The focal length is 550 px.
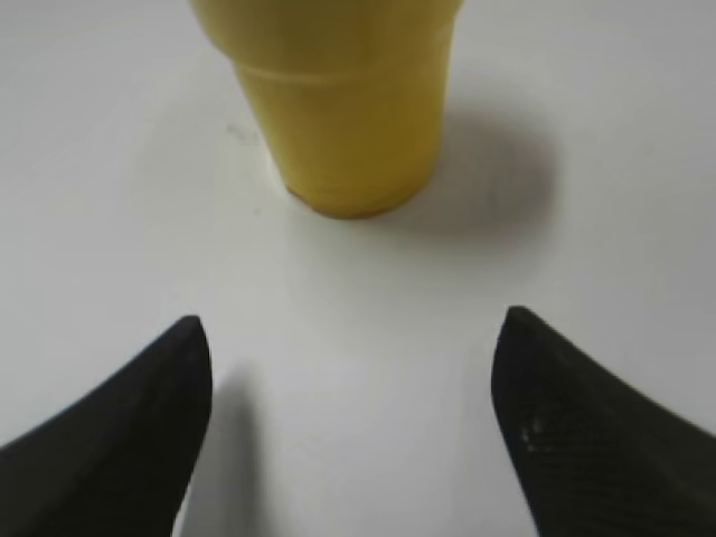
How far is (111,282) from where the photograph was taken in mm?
148

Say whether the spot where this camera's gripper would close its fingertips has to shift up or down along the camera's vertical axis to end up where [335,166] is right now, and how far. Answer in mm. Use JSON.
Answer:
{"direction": "up", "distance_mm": 44}

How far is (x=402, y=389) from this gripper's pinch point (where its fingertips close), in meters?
0.013

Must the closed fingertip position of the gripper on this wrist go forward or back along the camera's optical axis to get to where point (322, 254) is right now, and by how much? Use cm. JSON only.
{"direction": "forward", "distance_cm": 2.4}

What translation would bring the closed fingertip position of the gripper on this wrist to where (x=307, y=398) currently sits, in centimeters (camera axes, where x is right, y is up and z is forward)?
(-1.1, -0.9, 0.4)

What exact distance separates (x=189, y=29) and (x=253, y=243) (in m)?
0.101

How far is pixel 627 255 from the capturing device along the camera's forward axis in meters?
0.136

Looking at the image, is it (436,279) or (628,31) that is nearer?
(436,279)

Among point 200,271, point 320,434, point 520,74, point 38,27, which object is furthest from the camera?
point 38,27

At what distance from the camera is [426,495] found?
112mm

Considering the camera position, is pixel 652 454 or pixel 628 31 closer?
pixel 652 454

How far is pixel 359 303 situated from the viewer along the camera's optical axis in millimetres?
137

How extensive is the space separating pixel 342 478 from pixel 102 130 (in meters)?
0.135

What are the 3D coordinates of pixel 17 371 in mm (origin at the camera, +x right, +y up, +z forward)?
(-85, -31, 137)

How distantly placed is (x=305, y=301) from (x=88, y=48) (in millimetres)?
139

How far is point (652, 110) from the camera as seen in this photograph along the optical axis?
161 millimetres

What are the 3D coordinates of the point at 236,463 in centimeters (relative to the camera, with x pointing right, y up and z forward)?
(-2.7, -4.7, 11.9)

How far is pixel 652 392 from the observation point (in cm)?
11.8

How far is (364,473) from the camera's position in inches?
4.54

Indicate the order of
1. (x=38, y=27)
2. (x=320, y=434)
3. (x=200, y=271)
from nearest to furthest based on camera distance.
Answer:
(x=320, y=434) < (x=200, y=271) < (x=38, y=27)

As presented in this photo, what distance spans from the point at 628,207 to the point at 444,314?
0.057 metres

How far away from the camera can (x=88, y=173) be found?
0.170 metres

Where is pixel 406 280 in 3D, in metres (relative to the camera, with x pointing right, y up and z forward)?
(0.012, -0.008, 0.139)

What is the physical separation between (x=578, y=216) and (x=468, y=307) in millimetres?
40

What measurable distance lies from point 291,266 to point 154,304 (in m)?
0.036

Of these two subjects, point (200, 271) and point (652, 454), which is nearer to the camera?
point (652, 454)

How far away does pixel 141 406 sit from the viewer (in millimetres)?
84
